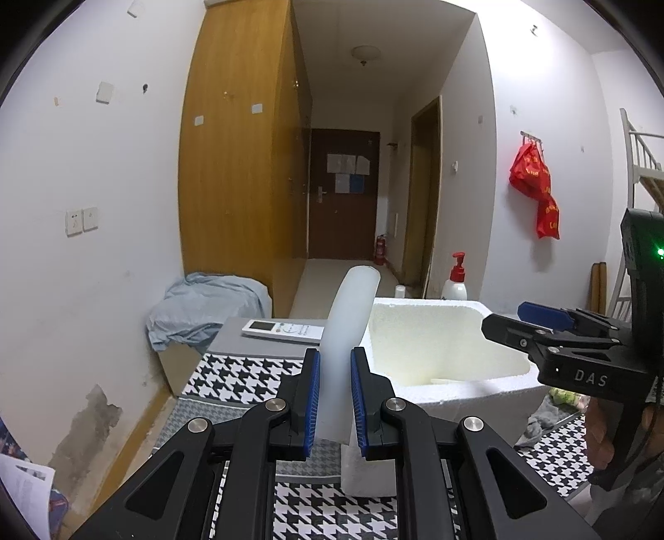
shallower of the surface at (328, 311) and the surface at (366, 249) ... The surface at (328, 311).
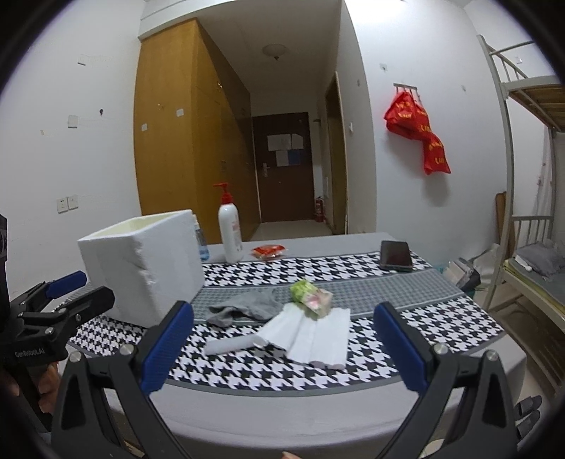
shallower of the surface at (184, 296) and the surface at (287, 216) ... The surface at (184, 296).
